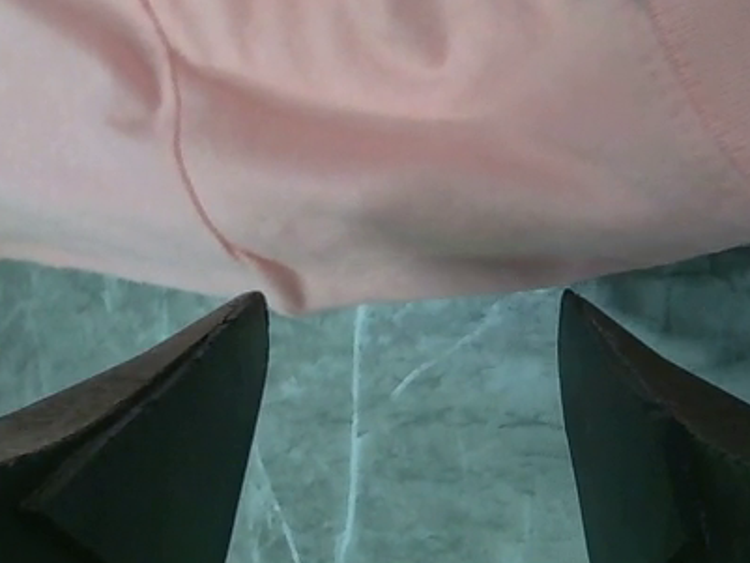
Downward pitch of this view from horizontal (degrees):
48
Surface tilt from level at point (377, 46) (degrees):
3
